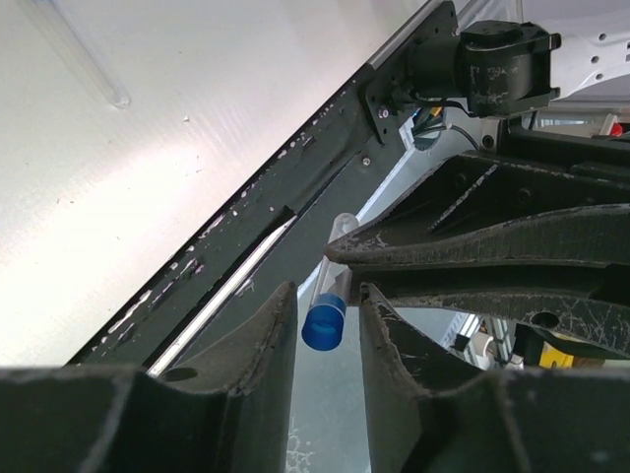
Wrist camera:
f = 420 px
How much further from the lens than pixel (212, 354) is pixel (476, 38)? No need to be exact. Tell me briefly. That's about 0.30 m.
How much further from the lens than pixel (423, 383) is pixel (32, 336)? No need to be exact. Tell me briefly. That's about 0.20 m.
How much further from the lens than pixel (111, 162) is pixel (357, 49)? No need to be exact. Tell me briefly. That's about 0.14 m.
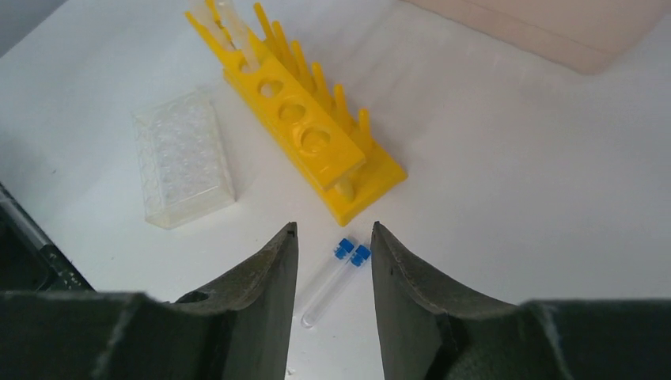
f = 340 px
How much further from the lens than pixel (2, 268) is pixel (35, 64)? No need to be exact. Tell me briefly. That's about 0.12 m.
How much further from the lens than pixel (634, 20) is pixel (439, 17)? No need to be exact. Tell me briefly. That's about 0.13 m.
